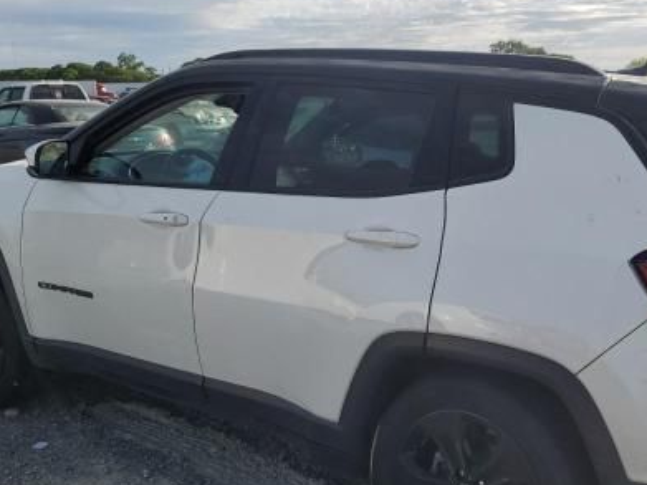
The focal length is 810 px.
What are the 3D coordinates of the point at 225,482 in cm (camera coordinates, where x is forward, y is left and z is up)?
(362, 43, -107)

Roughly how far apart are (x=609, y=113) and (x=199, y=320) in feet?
5.75

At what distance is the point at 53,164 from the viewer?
3945 millimetres

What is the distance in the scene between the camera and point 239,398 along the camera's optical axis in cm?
324

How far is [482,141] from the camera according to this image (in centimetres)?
263

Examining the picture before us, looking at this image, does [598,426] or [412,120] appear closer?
[598,426]

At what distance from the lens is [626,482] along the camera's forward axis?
2.27 meters

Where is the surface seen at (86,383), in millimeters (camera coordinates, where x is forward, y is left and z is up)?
(4825, 1366, -819)

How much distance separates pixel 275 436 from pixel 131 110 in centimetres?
156

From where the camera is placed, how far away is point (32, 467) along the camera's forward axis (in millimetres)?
3844

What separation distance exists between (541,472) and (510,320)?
18.8 inches

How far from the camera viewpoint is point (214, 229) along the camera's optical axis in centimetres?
320

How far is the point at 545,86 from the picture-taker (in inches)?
101

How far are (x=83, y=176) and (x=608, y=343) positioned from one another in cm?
255

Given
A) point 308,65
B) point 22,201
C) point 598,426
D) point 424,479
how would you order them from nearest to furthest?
1. point 598,426
2. point 424,479
3. point 308,65
4. point 22,201

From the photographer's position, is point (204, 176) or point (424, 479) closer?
point (424, 479)

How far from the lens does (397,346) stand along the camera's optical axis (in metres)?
2.66

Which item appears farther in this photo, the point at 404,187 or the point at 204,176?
the point at 204,176

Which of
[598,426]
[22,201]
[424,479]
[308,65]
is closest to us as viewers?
[598,426]

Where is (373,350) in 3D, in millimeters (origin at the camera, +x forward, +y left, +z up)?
(2731, -168, -363)

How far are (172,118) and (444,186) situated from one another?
155cm

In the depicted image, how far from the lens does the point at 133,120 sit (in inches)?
147

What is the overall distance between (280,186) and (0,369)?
7.10ft
